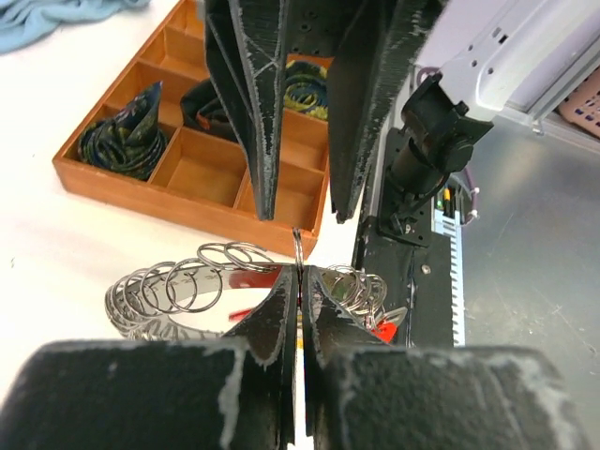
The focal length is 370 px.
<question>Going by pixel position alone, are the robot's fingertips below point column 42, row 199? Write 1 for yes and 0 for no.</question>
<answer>1</answer>
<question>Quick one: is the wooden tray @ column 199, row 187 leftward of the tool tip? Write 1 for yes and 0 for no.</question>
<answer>1</answer>
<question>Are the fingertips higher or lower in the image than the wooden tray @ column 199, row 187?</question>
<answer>lower</answer>
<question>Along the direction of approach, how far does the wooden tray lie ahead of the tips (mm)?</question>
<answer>214</answer>
